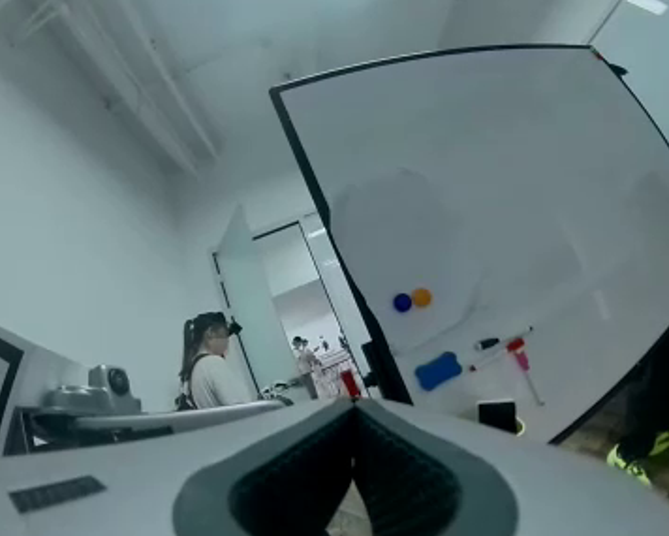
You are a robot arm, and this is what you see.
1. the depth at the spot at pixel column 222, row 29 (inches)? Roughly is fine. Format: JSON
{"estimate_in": 71}
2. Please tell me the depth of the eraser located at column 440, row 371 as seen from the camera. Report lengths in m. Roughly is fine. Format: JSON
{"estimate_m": 0.42}
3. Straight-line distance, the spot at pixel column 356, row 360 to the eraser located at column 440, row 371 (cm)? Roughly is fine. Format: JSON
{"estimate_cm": 217}
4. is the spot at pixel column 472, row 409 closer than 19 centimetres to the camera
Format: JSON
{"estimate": false}
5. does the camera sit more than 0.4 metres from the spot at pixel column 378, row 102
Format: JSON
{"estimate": true}
